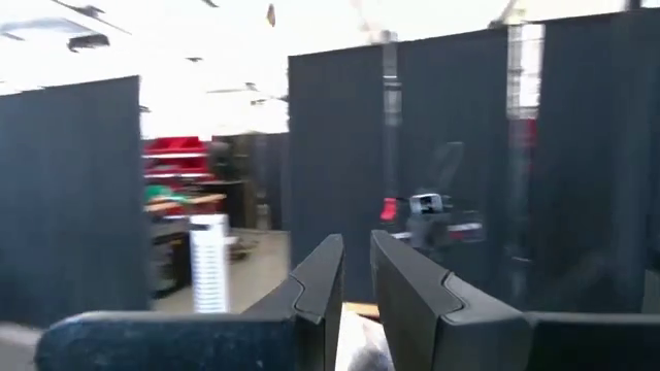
From where the camera is, is the point at [125, 91] the more distant one compared to the point at [235, 152]?
No.
From where the camera is, is the point at [233, 201] the more distant one compared to the point at [133, 273]?
Yes.
From where the camera is, is the point at [254, 192] the more distant one compared to the point at [208, 274]?
Yes.
I'd like the distance from the camera to the point at [285, 18]. A rough figure will do.
348 cm.
